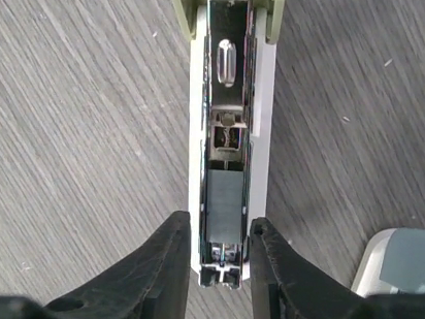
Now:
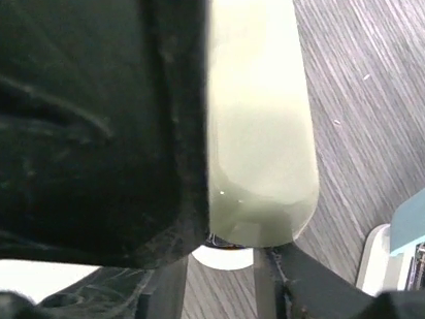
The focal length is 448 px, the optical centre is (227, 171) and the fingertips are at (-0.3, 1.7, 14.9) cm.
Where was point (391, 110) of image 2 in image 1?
[414, 103]
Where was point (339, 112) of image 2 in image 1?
[350, 107]
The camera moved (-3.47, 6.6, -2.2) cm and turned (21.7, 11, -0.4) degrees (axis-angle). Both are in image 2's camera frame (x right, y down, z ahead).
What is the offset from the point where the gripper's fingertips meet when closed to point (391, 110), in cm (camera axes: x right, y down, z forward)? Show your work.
Same point in image 1: (414, 103)
Lens distortion: small
Corrected for the turn = (414, 103) rotated by (-21.7, -11, 0.4) degrees = (320, 275)
Disparity in y = 275 − 110 = 165 px
Pixels from centre = 275 − 171 = 104 px
Depth = (focal length × move down − pixels from centre × move ahead) / disparity = (448 × 6.6 − 104 × (-2.2)) / 165 = (2956.8 − (-228.8)) / 165 = 3185.6 / 165 = 19.3 cm
Right of the camera = (x − centre x) × depth / focal length = (391 − 227) × 19.3 / 448 = 7.1 cm
Down from the camera = (y − centre y) × depth / focal length = (110 − 171) × 19.3 / 448 = -2.6 cm
From the fingertips = (right, down, depth) − fingertips = (7.1, -2.6, 19.3) − (-0.3, 1.7, 14.9) = (7.4, -4.3, 4.4) cm
Would closing now pinch that exact spot? no
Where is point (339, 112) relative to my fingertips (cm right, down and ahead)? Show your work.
Same point in image 1: (350, 107)
Lens distortion: small
Corrected for the turn = (350, 107) rotated by (-21.7, -11, 0.4) degrees = (261, 280)
Disparity in y = 280 − 112 = 168 px
Pixels from centre = 280 − 171 = 109 px
Depth = (focal length × move down − pixels from centre × move ahead) / disparity = (448 × 6.6 − 109 × (-2.2)) / 168 = (2956.8 − (-239.8)) / 168 = 3196.6 / 168 = 19.0 cm
Right of the camera = (x − centre x) × depth / focal length = (339 − 227) × 19.0 / 448 = 4.8 cm
Down from the camera = (y − centre y) × depth / focal length = (112 − 171) × 19.0 / 448 = -2.5 cm
From the fingertips = (right, down, depth) − fingertips = (4.8, -2.5, 19.0) − (-0.3, 1.7, 14.9) = (5.1, -4.2, 4.1) cm
Would closing now pinch that exact spot? no
